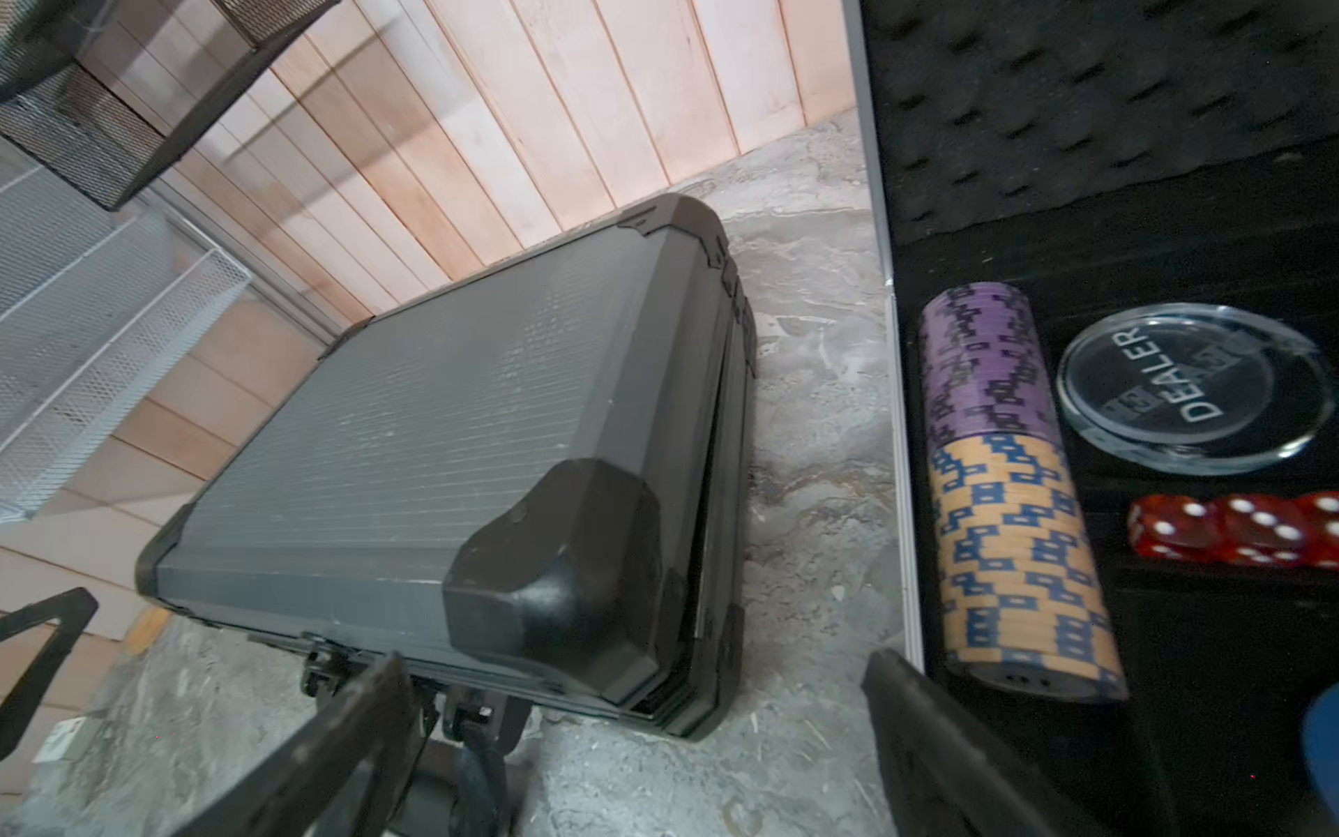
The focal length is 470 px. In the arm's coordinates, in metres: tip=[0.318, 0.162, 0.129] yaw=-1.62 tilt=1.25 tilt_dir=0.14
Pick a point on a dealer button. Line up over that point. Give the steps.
Dealer button: at (1188, 385)
Where the gripper would land: (802, 766)
Offset right in the picture ≈ 0.157 m
Offset up in the picture ≈ 0.088 m
Picture right, in the arm's axes = (cos(yaw), sin(yaw)) = (cos(-1.62), sin(-1.62)) = (-0.049, -0.999)
Picture up, in the arm's axes = (-sin(yaw), cos(yaw)) = (0.999, -0.049)
Move = offset right × picture right + offset up × picture up = 0.157 × (-0.049, -0.999) + 0.088 × (0.999, -0.049) = (0.080, -0.161) m
Goal = tip + move = (0.318, 0.162) + (0.080, -0.161) = (0.398, 0.001) m
Length of the move = √(0.080² + (-0.161)²) = 0.180 m
Lined up before moving (within 0.02 m)? 0.180 ≥ 0.02, so no
